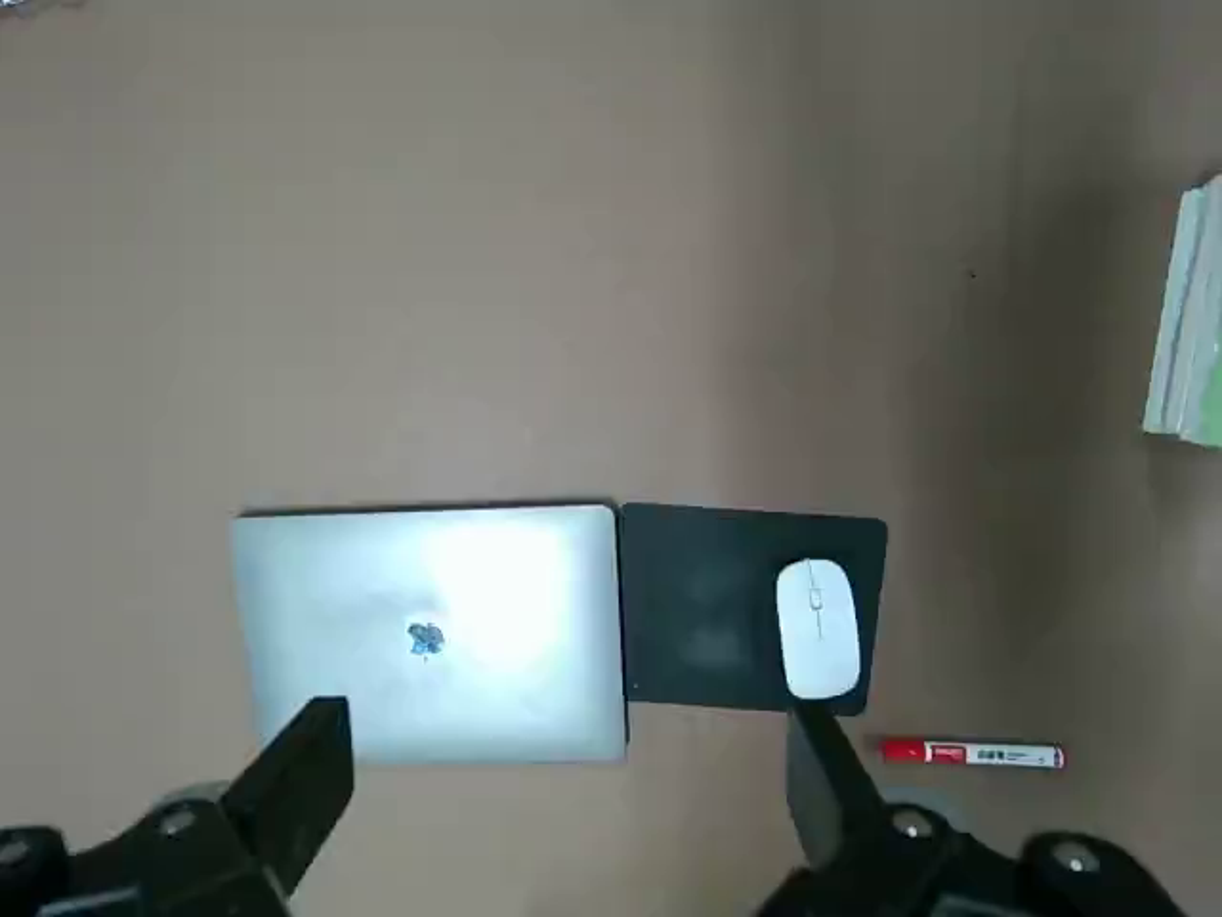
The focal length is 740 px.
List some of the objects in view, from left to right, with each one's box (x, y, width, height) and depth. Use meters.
1. silver laptop: [233, 506, 393, 256]; 0.585 m
2. black mouse pad: [621, 504, 267, 212]; 0.587 m
3. white computer mouse: [777, 560, 84, 139]; 0.557 m
4. red marker: [882, 737, 183, 33]; 0.592 m

